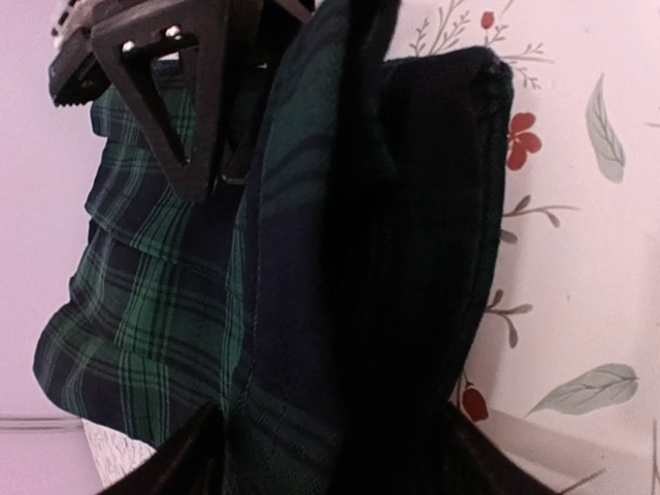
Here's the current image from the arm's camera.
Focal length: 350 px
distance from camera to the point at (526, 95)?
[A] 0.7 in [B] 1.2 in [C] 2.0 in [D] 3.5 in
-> D
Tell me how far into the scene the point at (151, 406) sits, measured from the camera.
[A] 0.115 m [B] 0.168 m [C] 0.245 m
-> B
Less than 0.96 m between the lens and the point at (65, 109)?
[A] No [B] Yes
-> B
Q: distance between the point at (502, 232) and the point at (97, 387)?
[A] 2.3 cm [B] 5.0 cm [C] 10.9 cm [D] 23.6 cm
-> D
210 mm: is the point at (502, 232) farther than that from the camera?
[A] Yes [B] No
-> B
